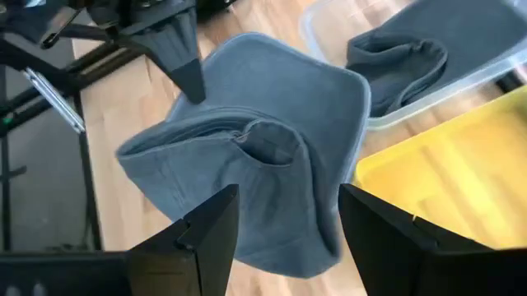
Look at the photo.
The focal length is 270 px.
The photo places the yellow bin seen at (x=449, y=175) at a depth of 379 mm.
In the camera picture, the vertical way to aim at the grey cloth seen at (x=445, y=36) is up.
Measured left/right from the fingertips, the grey cloth seen at (x=445, y=36) sits 226 mm right.
The off-center distance of the yellow bin seen at (x=449, y=175) from the gripper centerline is 249 mm right.
Depth-wise, along the approach, the grey cloth seen at (x=445, y=36) lies in front of the fingers by 287 mm.
